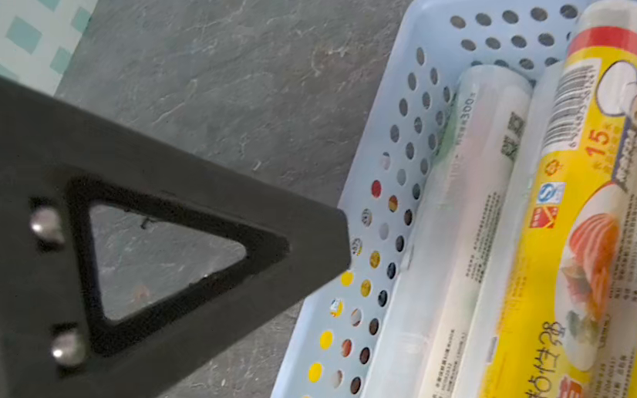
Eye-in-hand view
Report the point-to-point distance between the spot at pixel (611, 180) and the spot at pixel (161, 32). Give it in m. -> 0.558
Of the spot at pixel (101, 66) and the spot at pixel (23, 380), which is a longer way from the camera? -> spot at pixel (101, 66)
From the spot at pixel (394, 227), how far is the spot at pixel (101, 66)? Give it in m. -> 0.524
